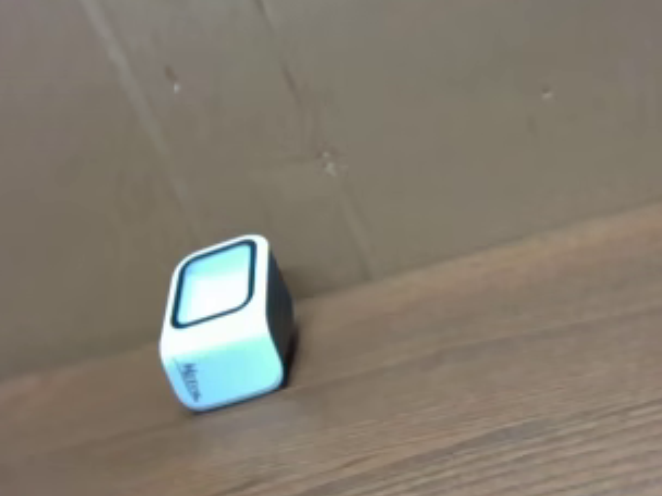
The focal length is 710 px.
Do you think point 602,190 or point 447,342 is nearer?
point 447,342

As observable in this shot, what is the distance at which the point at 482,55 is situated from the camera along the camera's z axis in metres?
0.557

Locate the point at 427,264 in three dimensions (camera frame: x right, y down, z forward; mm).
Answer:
(89, 15, 641)

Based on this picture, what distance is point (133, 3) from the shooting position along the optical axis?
1.969ft

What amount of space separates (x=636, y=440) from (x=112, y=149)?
0.511 metres

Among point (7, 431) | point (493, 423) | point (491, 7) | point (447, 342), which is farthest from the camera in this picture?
point (7, 431)

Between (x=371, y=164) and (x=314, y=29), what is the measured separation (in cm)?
11.9

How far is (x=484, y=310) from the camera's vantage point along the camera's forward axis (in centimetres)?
52.6

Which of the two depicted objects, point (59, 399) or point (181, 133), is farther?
point (59, 399)

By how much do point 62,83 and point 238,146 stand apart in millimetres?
166

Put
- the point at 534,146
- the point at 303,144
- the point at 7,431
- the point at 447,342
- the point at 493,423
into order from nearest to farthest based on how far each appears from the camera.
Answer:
1. the point at 493,423
2. the point at 447,342
3. the point at 534,146
4. the point at 303,144
5. the point at 7,431

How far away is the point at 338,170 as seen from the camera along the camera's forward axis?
62.3 centimetres

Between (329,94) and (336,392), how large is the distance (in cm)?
24.9

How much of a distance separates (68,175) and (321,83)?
10.36 inches

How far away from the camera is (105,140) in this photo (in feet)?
2.163

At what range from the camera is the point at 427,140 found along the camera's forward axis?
1.950 feet

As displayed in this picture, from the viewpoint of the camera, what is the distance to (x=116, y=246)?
0.707 m

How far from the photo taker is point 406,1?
552mm

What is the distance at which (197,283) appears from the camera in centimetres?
57.9

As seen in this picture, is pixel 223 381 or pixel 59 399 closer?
pixel 223 381

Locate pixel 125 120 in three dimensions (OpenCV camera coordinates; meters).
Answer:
(-0.181, -0.112, 0.647)

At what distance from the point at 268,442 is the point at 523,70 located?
13.48 inches

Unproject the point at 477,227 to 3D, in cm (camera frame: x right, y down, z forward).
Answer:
(13.0, -1.8, 61.6)
